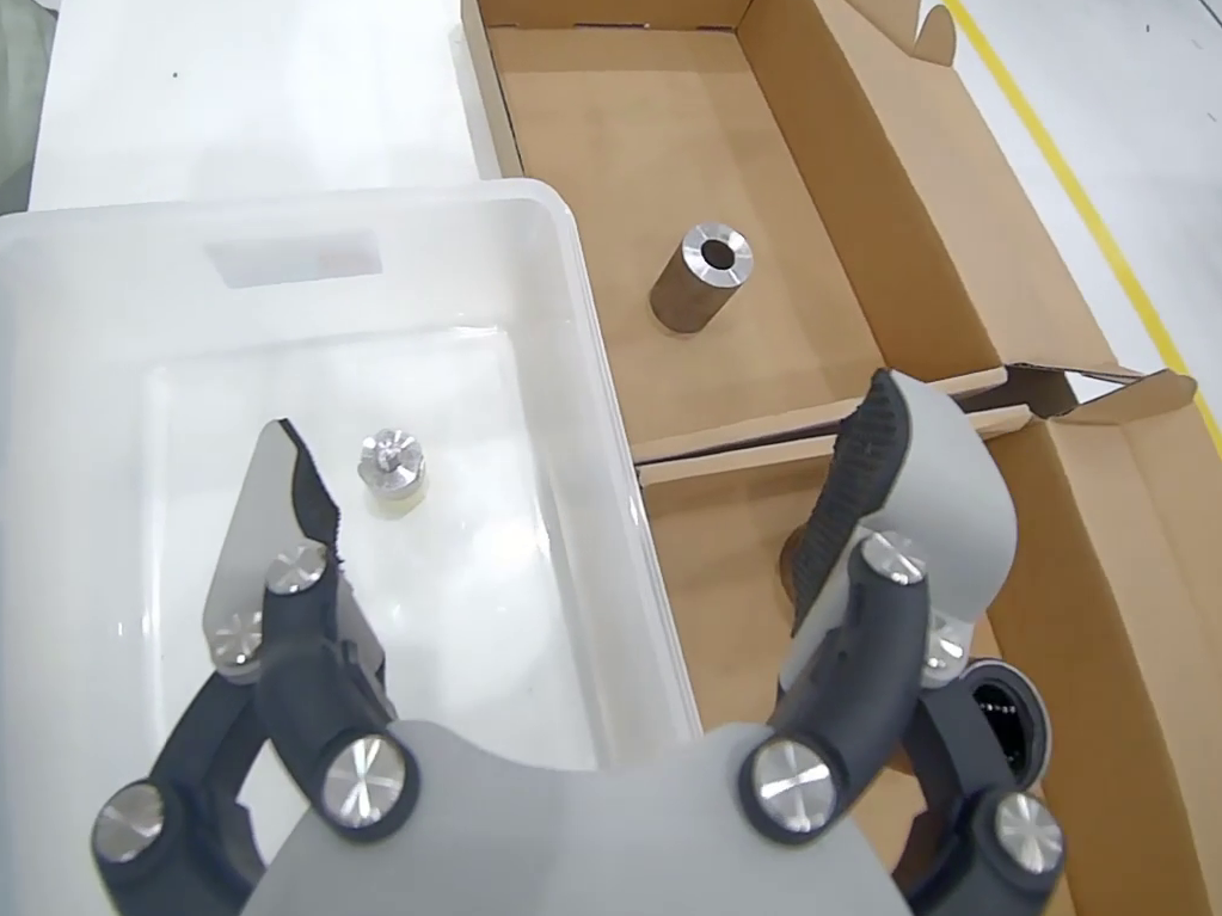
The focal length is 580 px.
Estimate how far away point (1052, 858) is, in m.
0.062
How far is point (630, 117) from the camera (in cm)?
37.3
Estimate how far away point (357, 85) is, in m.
0.340
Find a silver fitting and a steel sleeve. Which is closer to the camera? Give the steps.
Silver fitting: pixel (391, 465), depth ~ 21.7 cm
Steel sleeve: pixel (704, 277), depth ~ 27.8 cm
Comparison: 21.7 < 27.8
Closer to the camera: silver fitting
